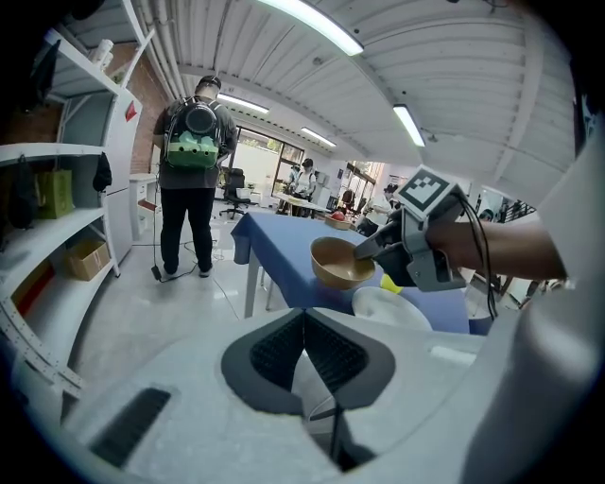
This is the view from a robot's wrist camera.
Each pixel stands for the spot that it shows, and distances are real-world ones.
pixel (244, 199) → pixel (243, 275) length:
2.1 m
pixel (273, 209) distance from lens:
4.8 m
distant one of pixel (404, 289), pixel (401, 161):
Pixel (401, 161)
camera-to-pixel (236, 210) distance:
3.0 m
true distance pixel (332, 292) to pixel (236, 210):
3.3 m
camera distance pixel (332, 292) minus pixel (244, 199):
-2.7 m
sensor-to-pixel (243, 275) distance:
1.4 m
